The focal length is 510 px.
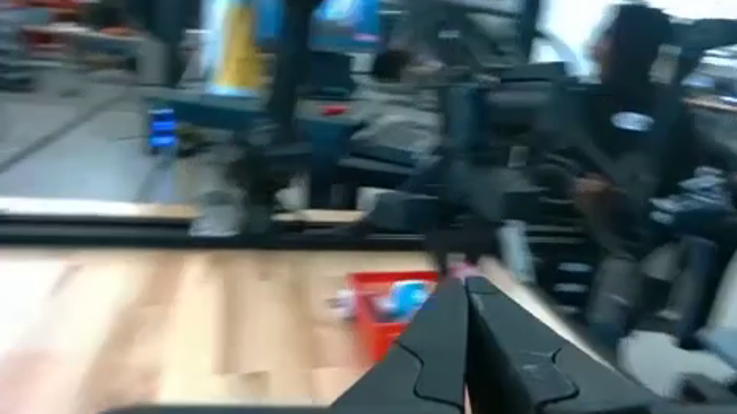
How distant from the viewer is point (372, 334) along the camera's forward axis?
49.0cm

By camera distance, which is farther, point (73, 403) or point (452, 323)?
point (73, 403)

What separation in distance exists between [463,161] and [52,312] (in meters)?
0.437

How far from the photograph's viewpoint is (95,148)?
3903 millimetres

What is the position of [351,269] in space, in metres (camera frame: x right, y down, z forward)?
(-0.021, 0.086, 0.705)

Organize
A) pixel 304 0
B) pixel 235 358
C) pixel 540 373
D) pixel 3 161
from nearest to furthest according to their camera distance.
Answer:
pixel 540 373 → pixel 235 358 → pixel 304 0 → pixel 3 161

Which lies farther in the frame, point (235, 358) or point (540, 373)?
point (235, 358)

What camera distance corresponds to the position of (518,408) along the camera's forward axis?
0.215 feet

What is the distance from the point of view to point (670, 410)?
0.034 metres

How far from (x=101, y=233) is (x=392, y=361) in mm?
714

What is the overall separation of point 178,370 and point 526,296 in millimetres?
439

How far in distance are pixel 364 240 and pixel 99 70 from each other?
4800 mm

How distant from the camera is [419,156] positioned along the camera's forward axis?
102.5cm

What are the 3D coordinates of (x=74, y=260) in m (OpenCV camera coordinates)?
(-0.351, 0.064, 0.645)

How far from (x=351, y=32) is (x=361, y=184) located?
1.680ft

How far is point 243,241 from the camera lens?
73.3 cm

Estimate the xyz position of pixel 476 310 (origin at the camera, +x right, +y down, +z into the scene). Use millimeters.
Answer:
(19, 18, 86)

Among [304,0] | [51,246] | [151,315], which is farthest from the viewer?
[51,246]

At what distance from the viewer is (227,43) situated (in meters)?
1.065

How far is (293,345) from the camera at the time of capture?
525 millimetres

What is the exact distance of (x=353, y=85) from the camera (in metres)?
1.348

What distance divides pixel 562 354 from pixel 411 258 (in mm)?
698

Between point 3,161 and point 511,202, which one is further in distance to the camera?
point 3,161
